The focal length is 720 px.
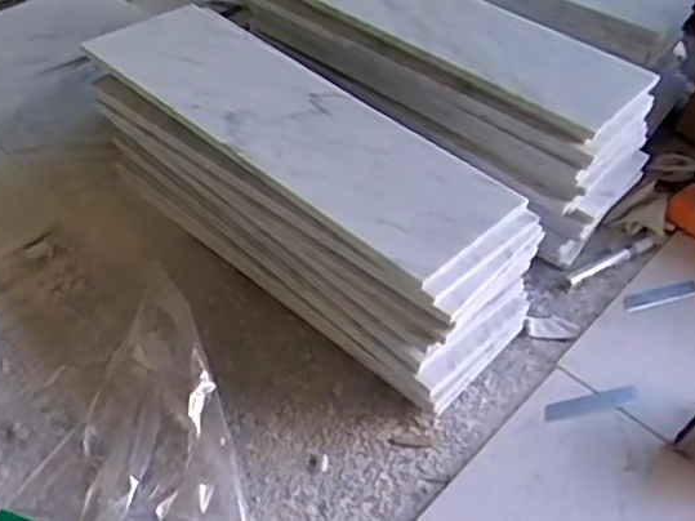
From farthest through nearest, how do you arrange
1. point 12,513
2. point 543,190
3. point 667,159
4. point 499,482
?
point 667,159
point 543,190
point 499,482
point 12,513

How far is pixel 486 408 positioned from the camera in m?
0.677

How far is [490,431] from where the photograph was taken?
2.157 feet

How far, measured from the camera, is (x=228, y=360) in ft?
2.231

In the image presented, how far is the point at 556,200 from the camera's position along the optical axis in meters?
0.716

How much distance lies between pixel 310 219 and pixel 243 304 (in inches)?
6.31

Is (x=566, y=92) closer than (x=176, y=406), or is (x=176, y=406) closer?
(x=176, y=406)

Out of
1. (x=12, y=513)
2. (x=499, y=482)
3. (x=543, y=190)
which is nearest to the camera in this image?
(x=12, y=513)

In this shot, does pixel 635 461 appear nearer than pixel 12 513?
No

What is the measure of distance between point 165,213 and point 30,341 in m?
0.213

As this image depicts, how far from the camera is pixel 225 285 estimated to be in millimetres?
748

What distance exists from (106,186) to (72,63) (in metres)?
0.174

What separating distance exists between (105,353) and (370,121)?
0.335 metres

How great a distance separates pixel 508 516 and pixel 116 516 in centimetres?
31.6

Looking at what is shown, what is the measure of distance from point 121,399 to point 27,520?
0.431 feet

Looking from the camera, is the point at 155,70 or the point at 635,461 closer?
the point at 635,461

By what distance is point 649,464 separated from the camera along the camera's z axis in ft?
2.105

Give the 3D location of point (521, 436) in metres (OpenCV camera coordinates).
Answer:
(0.155, 0.157, 0.652)

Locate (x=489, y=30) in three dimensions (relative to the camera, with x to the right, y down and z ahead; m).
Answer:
(0.157, -0.256, 0.813)

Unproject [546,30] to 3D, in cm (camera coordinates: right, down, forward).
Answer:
(21.6, -25.2, 80.2)

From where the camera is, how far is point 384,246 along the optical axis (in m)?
0.577

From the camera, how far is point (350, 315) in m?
0.646

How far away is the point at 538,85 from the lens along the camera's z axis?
796mm
